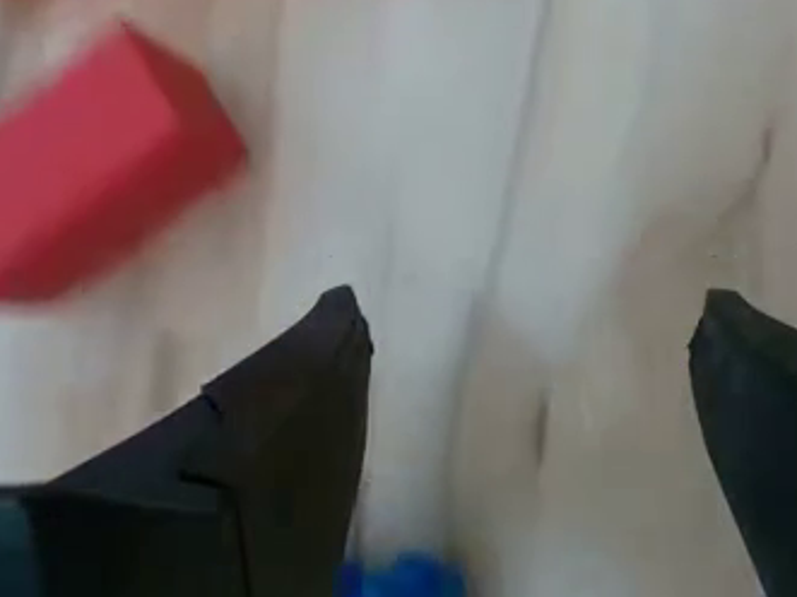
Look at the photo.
Q1. Tell me how the hand must move, in its own frame, to be at the red block. Answer in inches.
A1. left by 3.3 inches, up by 0.3 inches, forward by 1.8 inches

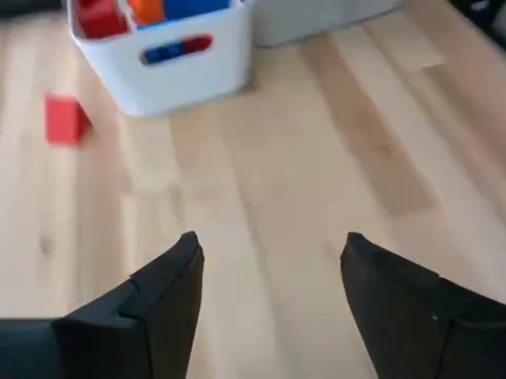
Q2. Tell me how the hand must move, in its own frame, to be at the red block seen at <65, 120>. Answer in inches.
A2. left by 6.2 inches, up by 0.6 inches, forward by 7.5 inches

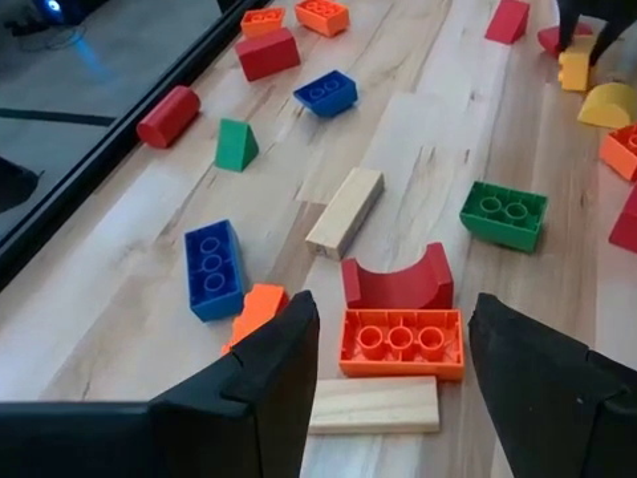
Q3. Tell me how the hand must move, in its own frame, to be at the orange oblong brick seen at <397, 343>. Answer in inches.
A3. right by 0.5 inches, down by 2.9 inches, forward by 4.1 inches

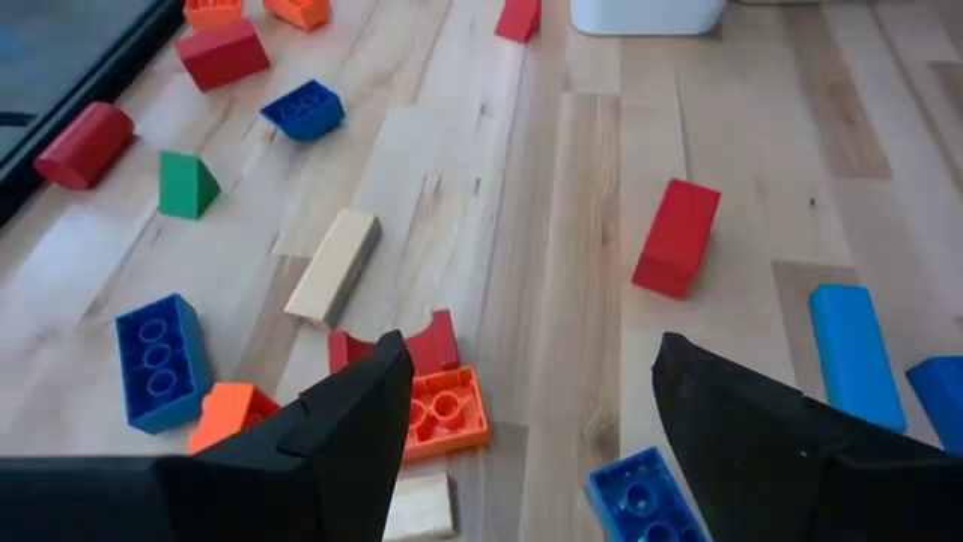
Q4. Tell me how the hand must move, in its own frame, to be at the blue brick seen at <306, 112>. Answer in inches.
A4. left by 5.5 inches, up by 1.9 inches, forward by 10.5 inches

